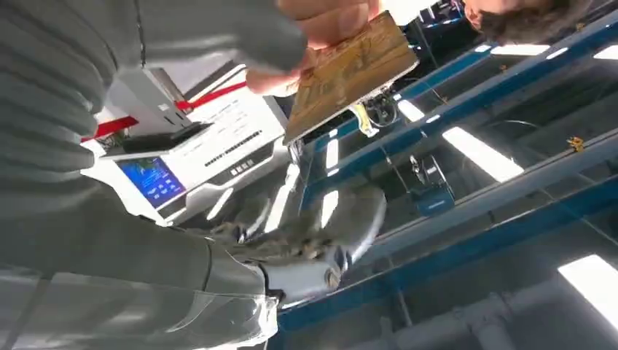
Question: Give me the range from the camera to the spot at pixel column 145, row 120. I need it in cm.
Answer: Approx. 135.2 centimeters

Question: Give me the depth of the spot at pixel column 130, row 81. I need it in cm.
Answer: Approx. 131.8 centimeters

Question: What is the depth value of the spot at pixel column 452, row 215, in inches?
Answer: Approx. 98.1 inches

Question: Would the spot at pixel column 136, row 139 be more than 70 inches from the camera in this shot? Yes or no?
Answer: No

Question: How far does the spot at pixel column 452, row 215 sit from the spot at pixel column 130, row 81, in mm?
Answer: Approx. 2335 millimeters

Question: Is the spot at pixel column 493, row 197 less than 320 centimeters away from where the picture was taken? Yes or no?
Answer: Yes

